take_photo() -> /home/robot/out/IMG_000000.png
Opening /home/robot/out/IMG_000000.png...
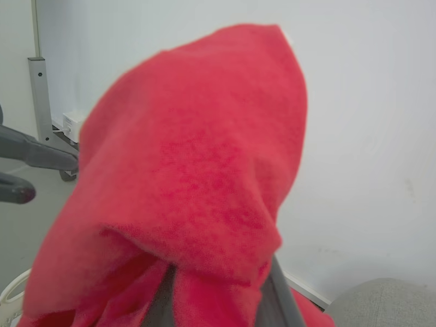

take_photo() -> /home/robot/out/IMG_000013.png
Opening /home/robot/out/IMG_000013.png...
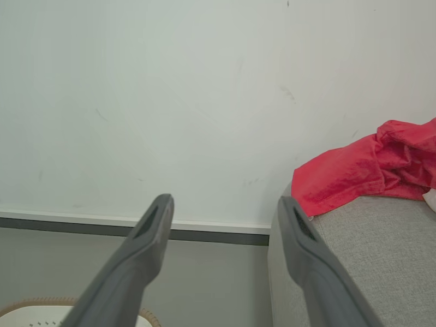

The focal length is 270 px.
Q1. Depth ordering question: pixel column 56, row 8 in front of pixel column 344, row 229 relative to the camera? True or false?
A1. false

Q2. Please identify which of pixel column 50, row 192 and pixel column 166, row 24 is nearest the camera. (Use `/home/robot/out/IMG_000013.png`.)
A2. pixel column 166, row 24

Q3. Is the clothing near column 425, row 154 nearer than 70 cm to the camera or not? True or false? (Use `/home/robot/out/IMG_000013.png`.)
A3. true

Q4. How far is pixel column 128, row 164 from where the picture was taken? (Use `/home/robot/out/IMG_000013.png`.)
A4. 69.5 cm

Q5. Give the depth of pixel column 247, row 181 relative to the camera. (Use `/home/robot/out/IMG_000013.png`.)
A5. 68.1 cm

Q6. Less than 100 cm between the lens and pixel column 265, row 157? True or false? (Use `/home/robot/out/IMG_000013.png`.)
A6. true

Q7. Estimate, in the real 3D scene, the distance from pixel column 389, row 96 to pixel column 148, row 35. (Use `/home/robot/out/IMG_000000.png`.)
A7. 55.0 cm

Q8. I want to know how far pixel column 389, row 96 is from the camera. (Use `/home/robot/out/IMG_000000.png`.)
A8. 45.0 cm

